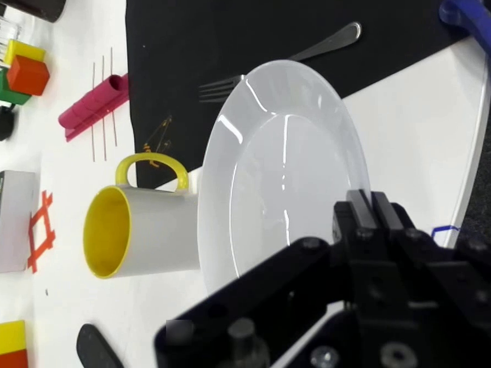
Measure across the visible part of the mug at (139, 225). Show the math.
Actual span ≈ 11.5 cm
Edge pixels: (137, 153), (141, 274)
Span in pixels = √((141 − 137)² + (274 − 153)²) = 121 px
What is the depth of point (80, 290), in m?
0.536
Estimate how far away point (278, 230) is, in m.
0.249
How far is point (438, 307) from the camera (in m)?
0.094
